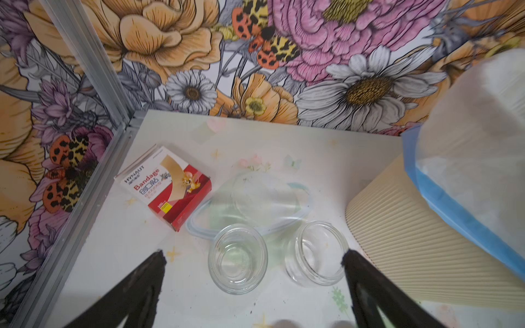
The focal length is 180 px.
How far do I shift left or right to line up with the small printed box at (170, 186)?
Left by 16.3 centimetres
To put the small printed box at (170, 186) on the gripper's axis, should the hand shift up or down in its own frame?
Down
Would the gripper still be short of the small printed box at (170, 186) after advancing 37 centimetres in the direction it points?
Nope
